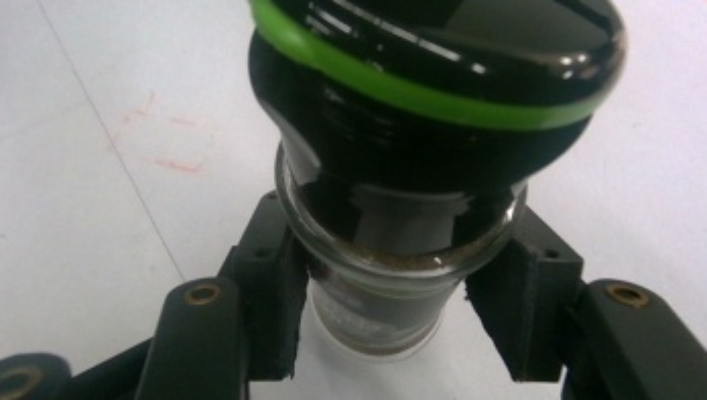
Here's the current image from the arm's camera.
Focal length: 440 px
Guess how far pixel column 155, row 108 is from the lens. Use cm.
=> 19.5 cm
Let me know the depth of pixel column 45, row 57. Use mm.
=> 210 mm
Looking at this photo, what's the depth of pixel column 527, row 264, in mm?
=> 74 mm
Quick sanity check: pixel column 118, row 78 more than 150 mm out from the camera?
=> yes
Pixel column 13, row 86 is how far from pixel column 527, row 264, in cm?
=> 23.5 cm
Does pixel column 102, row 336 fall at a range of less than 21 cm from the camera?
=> yes
